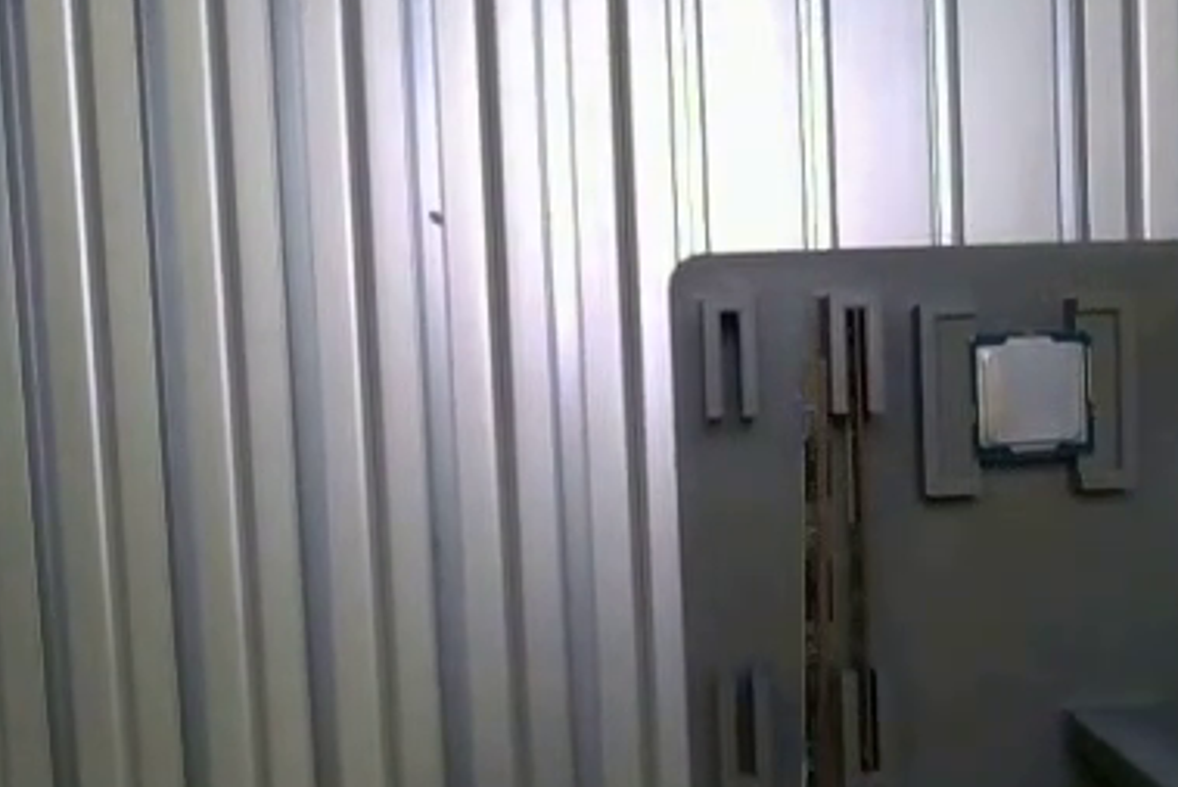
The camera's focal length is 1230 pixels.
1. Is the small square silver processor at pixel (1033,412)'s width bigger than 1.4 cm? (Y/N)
Y.
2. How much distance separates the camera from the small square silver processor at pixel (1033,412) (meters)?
0.360
